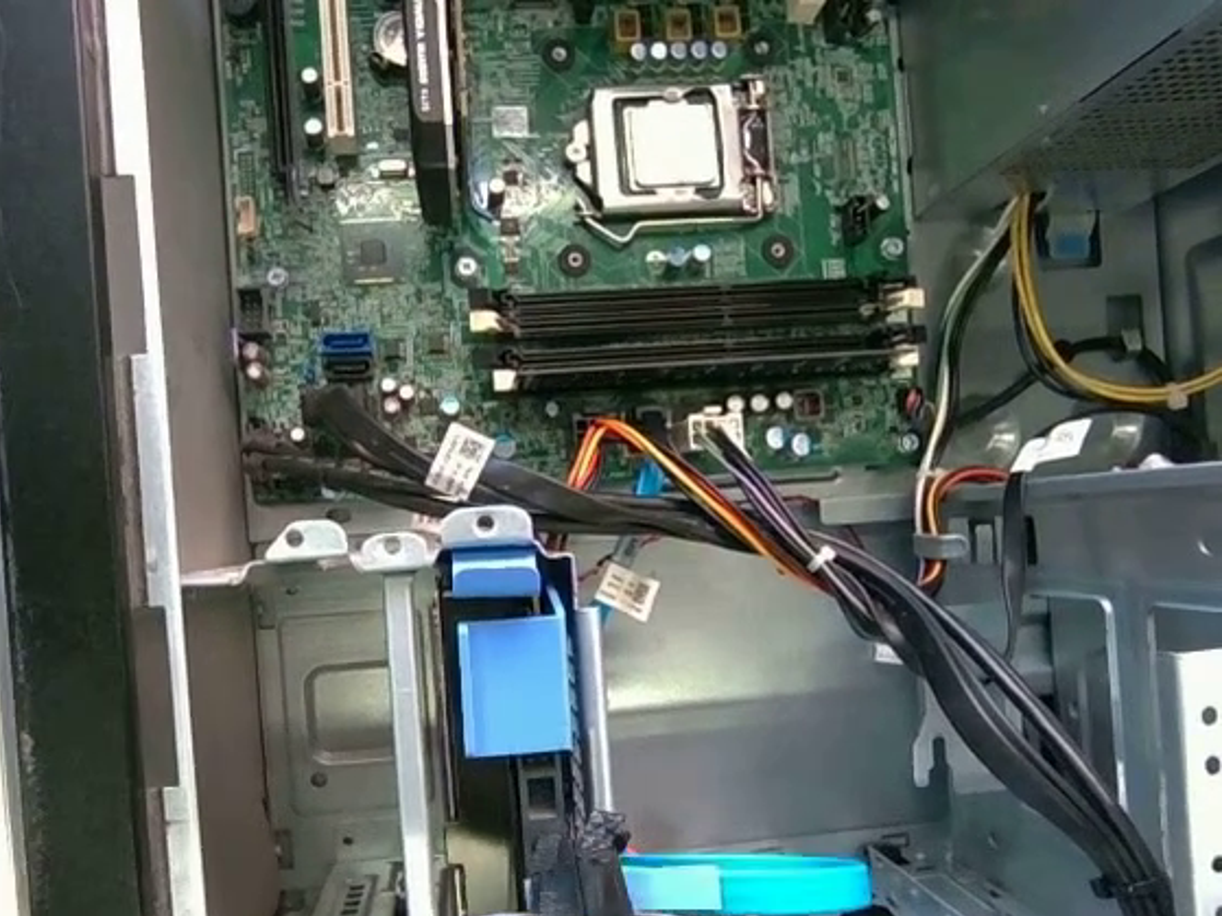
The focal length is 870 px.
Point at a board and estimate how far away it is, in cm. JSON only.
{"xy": [311, 283], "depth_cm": 30.1}
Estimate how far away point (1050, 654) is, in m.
0.32
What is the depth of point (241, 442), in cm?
29.5
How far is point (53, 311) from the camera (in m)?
0.14
